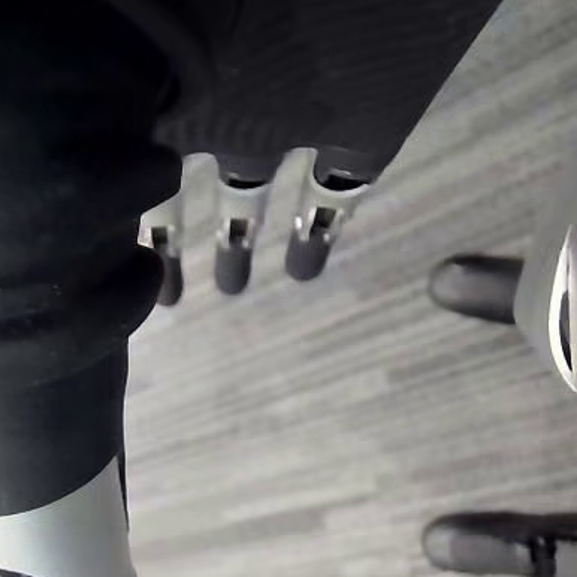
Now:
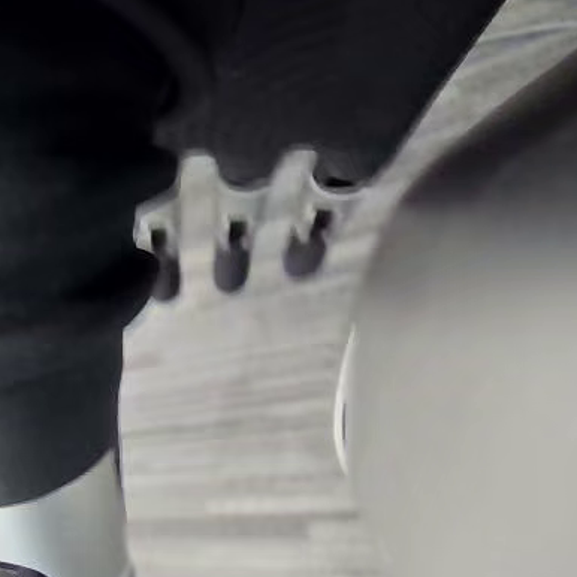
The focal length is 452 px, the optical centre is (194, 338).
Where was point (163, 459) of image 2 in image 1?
[174, 478]
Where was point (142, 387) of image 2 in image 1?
[141, 412]
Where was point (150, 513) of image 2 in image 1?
[172, 532]
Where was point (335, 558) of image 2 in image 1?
[354, 542]
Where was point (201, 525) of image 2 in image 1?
[222, 534]
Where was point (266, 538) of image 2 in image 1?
[286, 536]
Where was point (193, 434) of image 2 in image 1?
[197, 448]
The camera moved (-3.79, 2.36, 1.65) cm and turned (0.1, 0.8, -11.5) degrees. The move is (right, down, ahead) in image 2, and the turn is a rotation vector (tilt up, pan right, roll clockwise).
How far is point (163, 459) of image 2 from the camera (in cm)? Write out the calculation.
Same point in image 1: (174, 478)
Lens distortion: small
With the camera's turn undone = (174, 478) rotated by (-0.1, -0.8, 11.5) degrees = (140, 472)
Disparity in x = 140 - 163 = -23 px
Pixels from centre = 140 - 194 = -54 px
Depth = (focal length * move right - pixels from centre * move ahead) / disparity = (452 * (-3.79) - (-54) * 1.65) / (-23) = (-1713.08 - (-89.1)) / (-23) = -1623.98 / (-23) = 70.6 cm
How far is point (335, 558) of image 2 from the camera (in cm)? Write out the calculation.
Same point in image 1: (354, 542)
Lens distortion: small
With the camera's turn undone = (354, 542) rotated by (-0.1, -0.8, 11.5) degrees = (303, 569)
Disparity in x = 303 - 335 = -32 px
Pixels from centre = 303 - 194 = 109 px
Depth = (focal length * move right - pixels from centre * move ahead) / disparity = (452 * (-3.79) - 109 * 1.65) / (-32) = (-1713.08 - 179.85) / (-32) = -1892.93 / (-32) = 59.2 cm
